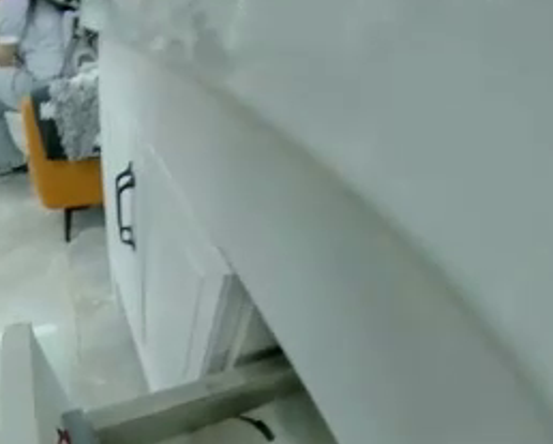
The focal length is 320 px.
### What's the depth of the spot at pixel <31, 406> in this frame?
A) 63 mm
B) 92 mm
B) 92 mm

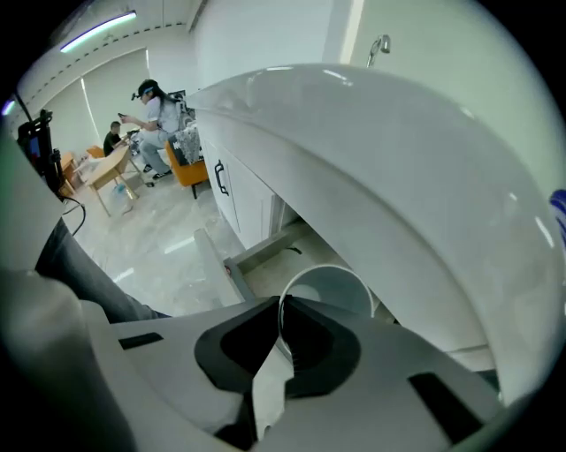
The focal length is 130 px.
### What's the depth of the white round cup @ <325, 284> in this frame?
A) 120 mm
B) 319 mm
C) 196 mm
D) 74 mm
A) 120 mm

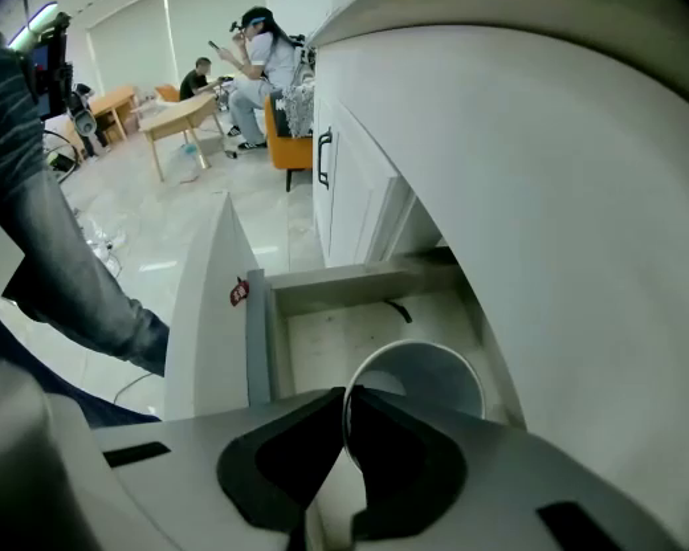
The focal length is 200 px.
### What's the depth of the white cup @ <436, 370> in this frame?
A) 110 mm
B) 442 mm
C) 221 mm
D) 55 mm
A) 110 mm

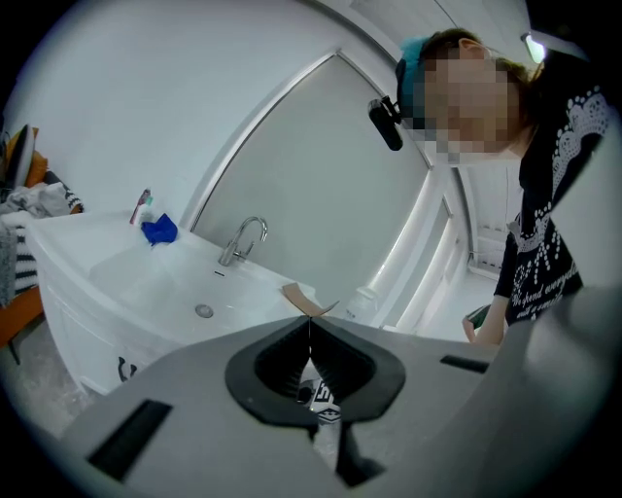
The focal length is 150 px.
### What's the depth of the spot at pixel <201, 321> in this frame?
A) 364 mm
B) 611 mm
A) 364 mm

